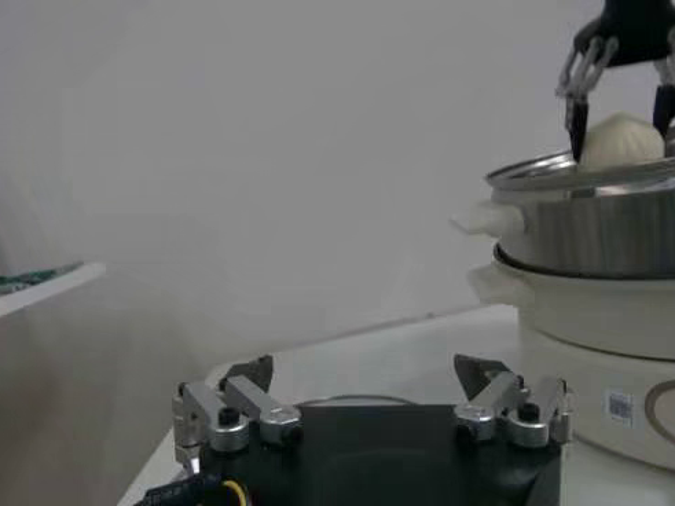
**Question:** I'd like the distance from the camera to point (437, 44).
**Answer:** About 64.3 centimetres.

**Question:** Please report the distance between the lens and point (260, 62).
**Answer:** About 66.2 centimetres.

**Question:** Tell me how far into the scene point (415, 173) sits, measured from the camera.
**Answer:** About 67.8 centimetres.

